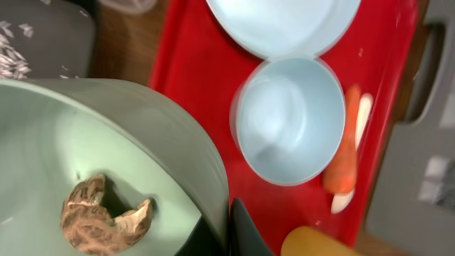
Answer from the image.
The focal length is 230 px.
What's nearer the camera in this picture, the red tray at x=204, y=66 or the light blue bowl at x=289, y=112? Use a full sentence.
Between the light blue bowl at x=289, y=112 and the red tray at x=204, y=66, the nearer to the camera turns out to be the red tray.
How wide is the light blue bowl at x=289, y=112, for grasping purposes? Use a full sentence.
The estimated width of the light blue bowl at x=289, y=112 is 11.7 centimeters.
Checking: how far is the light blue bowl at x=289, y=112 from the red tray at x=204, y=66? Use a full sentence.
The vector from the light blue bowl at x=289, y=112 to the red tray at x=204, y=66 has a length of 11.0 centimeters.
